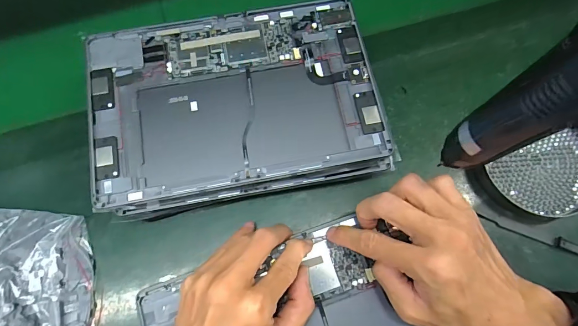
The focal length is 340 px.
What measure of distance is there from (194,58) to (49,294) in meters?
0.250

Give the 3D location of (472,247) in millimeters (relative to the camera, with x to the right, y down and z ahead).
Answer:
(128, 59, 242)

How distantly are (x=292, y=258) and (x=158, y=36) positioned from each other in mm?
239

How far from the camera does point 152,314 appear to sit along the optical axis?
282 mm

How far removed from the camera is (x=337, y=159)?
296mm

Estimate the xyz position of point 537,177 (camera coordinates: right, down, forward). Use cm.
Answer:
(24.2, 1.4, 33.8)

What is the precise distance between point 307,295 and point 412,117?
21.1cm

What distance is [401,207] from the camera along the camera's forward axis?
9.75 inches

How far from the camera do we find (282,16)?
0.336m

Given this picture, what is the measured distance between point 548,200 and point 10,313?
499 millimetres

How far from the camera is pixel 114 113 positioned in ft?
0.998

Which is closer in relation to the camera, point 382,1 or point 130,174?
point 130,174

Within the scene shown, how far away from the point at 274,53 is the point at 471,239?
227 millimetres

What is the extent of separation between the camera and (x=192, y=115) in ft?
1.011

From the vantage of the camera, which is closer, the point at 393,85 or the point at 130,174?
the point at 130,174

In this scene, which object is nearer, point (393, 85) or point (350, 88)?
point (350, 88)

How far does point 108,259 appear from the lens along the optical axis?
0.324m

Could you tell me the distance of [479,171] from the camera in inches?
13.31

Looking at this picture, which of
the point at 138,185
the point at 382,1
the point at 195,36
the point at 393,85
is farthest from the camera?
the point at 382,1

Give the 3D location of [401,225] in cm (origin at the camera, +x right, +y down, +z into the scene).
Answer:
(8.1, 4.5, 24.9)

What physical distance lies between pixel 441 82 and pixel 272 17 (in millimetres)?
189

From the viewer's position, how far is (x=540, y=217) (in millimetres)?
327

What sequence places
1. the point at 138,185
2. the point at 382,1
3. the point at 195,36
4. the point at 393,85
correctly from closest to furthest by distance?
1. the point at 138,185
2. the point at 195,36
3. the point at 393,85
4. the point at 382,1
